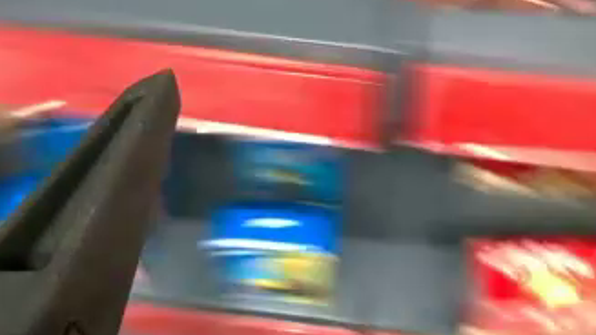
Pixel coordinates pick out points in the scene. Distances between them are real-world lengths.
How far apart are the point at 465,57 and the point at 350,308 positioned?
0.407 m

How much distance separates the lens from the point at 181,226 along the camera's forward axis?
0.643m

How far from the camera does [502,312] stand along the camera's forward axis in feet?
1.647

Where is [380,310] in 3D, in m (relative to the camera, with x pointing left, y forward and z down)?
(-0.083, 0.603, 0.141)

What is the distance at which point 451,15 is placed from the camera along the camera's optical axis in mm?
256

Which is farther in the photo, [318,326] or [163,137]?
[318,326]

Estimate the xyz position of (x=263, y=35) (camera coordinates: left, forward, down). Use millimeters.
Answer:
(14, 255, -56)

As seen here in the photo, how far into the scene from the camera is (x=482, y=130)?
0.259 m

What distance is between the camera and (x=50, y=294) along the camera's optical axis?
0.078 metres

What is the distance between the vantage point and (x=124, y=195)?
0.100 m

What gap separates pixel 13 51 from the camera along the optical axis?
26.6 cm

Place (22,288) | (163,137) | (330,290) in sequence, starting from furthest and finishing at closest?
(330,290)
(163,137)
(22,288)

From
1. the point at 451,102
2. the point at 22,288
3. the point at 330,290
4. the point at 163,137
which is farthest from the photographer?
the point at 330,290

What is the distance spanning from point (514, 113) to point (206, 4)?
14.4cm

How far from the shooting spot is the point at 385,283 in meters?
0.611

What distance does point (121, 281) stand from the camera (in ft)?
0.328

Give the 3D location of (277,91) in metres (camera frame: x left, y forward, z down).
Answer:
(0.008, 0.259, -0.033)

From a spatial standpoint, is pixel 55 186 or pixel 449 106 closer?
pixel 55 186

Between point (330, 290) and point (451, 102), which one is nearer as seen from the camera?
point (451, 102)

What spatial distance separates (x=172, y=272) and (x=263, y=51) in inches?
16.59

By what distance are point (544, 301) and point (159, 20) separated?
0.393 meters

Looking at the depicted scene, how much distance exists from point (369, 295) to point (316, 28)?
0.406 metres

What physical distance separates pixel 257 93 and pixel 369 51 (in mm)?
52
